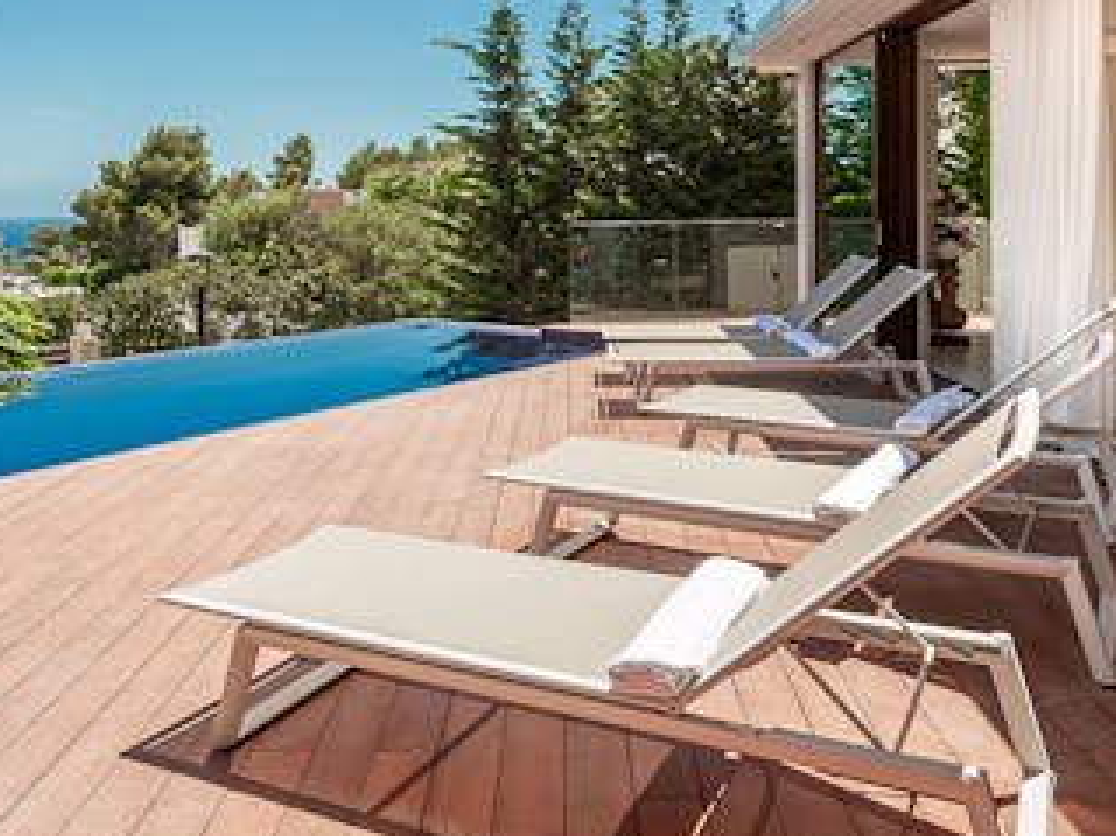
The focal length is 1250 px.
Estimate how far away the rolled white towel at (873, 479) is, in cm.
339.8
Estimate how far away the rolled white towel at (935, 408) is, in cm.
441.0
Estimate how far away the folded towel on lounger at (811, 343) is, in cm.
718.0
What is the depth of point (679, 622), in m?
2.43
